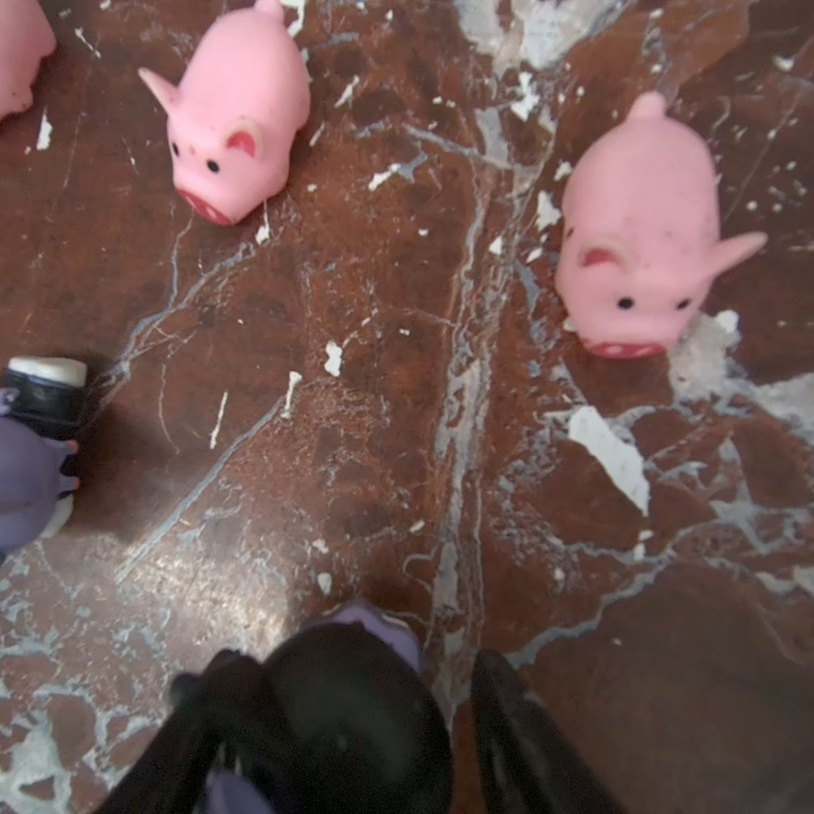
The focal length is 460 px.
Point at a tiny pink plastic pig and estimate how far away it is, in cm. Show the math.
Pixel: (642, 261)
Edge pixels: (573, 172), (703, 300)
Size in pixels = sqrt((703 - 573)**2 + (300 - 172)**2) = 182 px
Physical size ~ 3.8 cm
Distance from the camera = focal length * physical size / size in pixels = 460 * 3.8 / 182 = 9.6 cm
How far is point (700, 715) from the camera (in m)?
0.106
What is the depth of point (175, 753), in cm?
6.7
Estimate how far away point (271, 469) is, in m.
0.125
